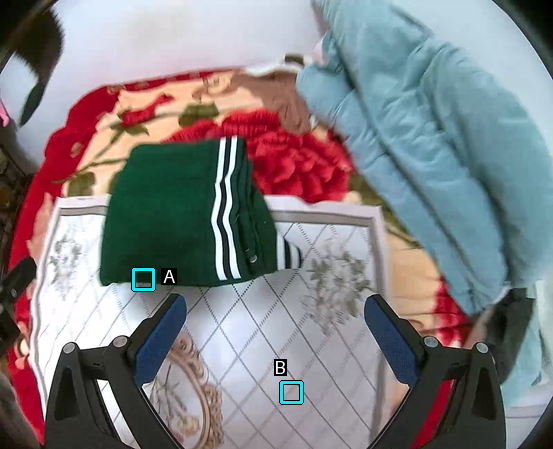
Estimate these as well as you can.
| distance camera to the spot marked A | 25.6cm |
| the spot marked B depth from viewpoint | 25.9cm |
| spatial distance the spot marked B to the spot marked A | 27.8cm |
